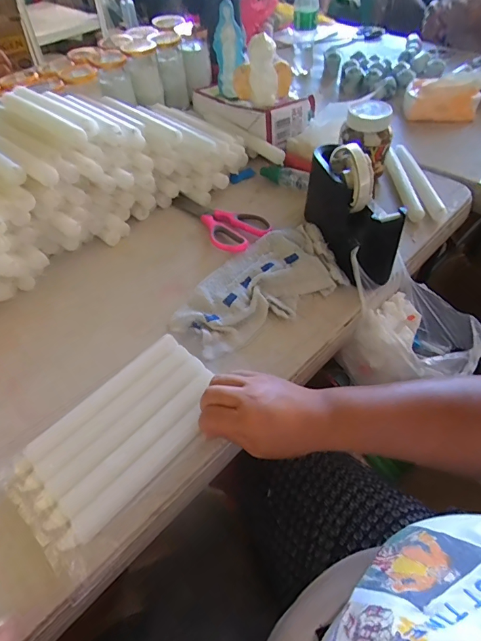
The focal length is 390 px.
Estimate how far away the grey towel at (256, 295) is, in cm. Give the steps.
Endpoints: (175, 336), (326, 246)
True span ≈ 22.7 cm
Span in pixels = √((326 − 175)² + (336 − 246)²) = 176 px
Depth = focal length × true span / span in pixels = 390 × 22.7 / 176 = 50.3 cm
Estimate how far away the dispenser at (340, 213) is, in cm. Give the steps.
Endpoints: (321, 146), (382, 286)
True span ≈ 19.3 cm
Span in pixels = √((382 − 321)² + (286 − 146)²) = 153 px
Depth = focal length × true span / span in pixels = 390 × 19.3 / 153 = 49.2 cm
